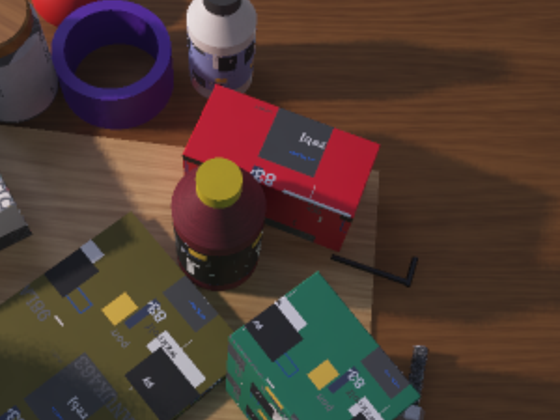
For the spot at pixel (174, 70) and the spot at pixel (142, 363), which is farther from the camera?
the spot at pixel (174, 70)
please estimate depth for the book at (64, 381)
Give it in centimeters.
56.9 cm
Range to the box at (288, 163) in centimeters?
58.4 cm
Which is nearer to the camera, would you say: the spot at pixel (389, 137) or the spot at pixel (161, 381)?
the spot at pixel (161, 381)
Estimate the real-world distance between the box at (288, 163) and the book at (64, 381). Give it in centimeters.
22.9 cm
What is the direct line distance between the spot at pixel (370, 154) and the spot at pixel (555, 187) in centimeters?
19.1 cm
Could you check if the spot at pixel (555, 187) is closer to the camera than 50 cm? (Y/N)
N
